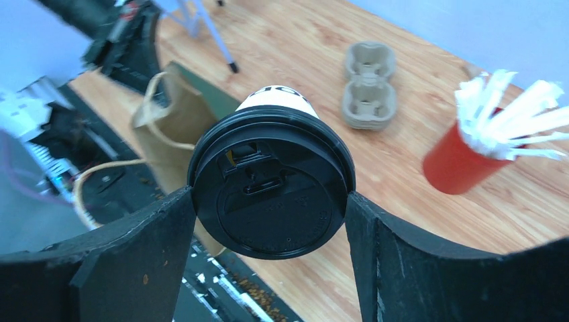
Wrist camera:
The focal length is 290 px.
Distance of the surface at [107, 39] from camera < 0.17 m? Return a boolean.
false

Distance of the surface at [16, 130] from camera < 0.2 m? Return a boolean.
false

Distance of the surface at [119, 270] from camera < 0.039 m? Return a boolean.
false

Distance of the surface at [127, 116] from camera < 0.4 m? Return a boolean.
false

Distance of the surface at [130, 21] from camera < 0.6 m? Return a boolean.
true

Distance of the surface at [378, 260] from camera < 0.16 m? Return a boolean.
true

